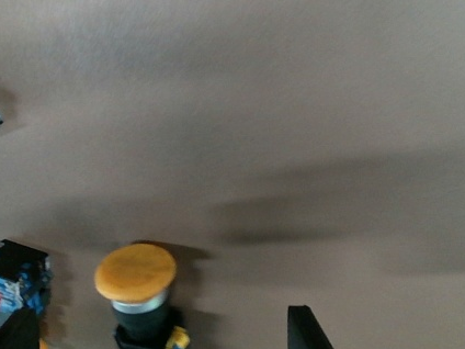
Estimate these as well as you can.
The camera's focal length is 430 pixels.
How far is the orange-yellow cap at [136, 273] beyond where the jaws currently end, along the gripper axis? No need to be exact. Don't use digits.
thirty-five millimetres

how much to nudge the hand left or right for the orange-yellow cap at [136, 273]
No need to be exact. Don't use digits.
left: fourteen millimetres

